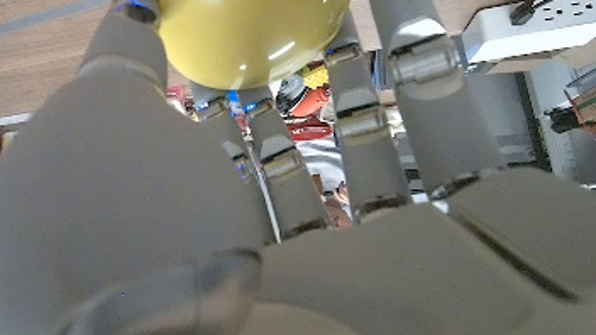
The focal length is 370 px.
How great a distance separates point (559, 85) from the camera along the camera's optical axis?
198.7 cm

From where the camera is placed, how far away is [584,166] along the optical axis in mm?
2100

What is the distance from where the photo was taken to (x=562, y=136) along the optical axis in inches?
83.99

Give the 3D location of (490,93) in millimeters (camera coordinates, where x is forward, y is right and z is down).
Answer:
(2228, 955, -366)

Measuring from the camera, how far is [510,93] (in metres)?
2.212

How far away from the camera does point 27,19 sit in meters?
0.395

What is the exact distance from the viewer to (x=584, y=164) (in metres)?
2.102

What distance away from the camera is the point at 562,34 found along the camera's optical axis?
57.4 centimetres

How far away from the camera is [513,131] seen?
85.79 inches

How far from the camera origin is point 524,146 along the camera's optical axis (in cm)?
216.1

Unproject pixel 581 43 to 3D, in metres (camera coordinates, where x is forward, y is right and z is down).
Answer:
(0.610, 0.372, -0.161)

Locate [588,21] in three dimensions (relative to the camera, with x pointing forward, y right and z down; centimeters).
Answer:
(55.5, 34.7, -17.1)
